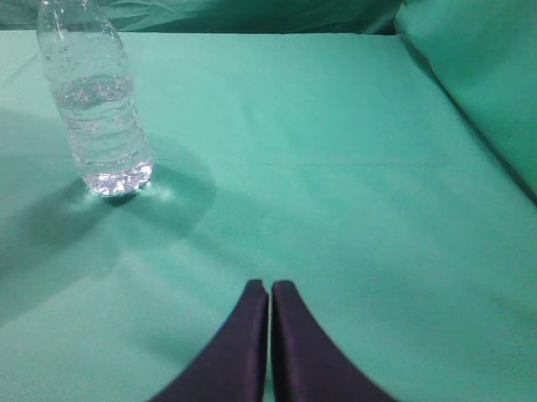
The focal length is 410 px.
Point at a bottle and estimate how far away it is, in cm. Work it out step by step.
Pixel: (82, 54)
Edge pixels: (56, 103), (131, 85)
Size in the image = sqrt((131 - 56)**2 + (103 - 85)**2) = 77 px
True size ~ 5.0 cm
Distance = focal length * true size / size in the image = 410 * 5.0 / 77 = 26.6 cm
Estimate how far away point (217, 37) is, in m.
0.634
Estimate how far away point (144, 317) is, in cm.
25.4
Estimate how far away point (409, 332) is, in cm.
24.6
